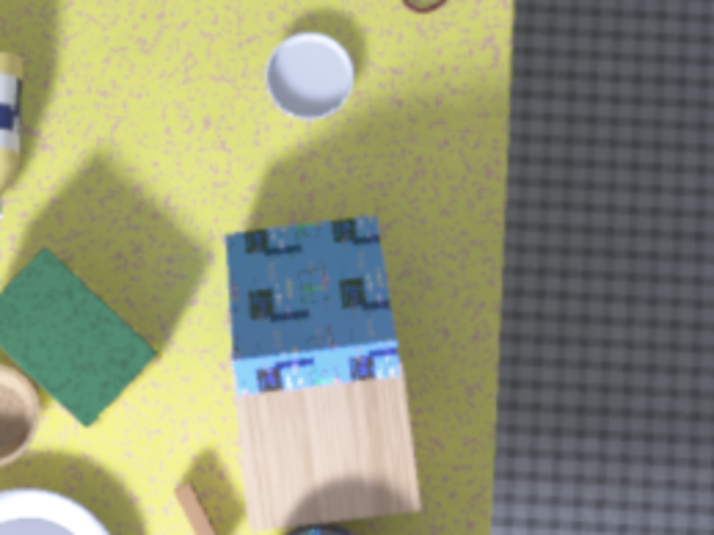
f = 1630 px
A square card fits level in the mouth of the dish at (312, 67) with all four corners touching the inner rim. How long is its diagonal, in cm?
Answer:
5.9
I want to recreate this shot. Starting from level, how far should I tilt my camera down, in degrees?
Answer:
85
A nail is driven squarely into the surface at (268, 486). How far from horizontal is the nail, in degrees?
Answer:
90
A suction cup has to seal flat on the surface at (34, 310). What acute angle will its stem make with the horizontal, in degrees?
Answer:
90
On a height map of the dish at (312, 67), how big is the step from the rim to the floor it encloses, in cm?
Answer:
0.7
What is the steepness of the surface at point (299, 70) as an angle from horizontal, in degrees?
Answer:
0
